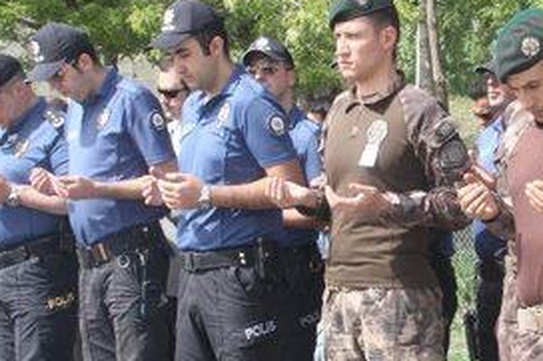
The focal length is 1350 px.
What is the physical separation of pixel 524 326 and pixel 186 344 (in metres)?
1.78

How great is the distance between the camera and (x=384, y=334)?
200 inches

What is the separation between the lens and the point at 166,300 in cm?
625

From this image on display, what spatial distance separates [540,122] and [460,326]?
309 inches

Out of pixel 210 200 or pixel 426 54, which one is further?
pixel 426 54

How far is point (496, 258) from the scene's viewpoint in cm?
684

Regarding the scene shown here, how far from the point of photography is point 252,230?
568 centimetres

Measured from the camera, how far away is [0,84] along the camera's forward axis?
22.9 ft

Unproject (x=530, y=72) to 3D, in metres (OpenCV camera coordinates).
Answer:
(0.85, -0.36, 4.45)

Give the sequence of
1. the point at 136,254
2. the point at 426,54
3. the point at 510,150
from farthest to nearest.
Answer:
1. the point at 426,54
2. the point at 136,254
3. the point at 510,150

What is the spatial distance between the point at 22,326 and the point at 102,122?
1.18 m

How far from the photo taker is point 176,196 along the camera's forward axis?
5.33 meters

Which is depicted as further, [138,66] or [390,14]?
[138,66]

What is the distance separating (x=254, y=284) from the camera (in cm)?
563

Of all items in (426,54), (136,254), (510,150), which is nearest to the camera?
(510,150)

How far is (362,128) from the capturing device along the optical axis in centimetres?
520

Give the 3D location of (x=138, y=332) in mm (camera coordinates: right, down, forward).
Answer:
(-599, 686, 6119)

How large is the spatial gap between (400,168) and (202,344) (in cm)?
130

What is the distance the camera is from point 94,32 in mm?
19324

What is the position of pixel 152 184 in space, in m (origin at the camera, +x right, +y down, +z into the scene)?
(-0.49, 0.02, 5.63)

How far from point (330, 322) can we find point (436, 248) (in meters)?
0.99

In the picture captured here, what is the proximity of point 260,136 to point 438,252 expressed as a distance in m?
1.17

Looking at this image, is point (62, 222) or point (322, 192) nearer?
point (322, 192)
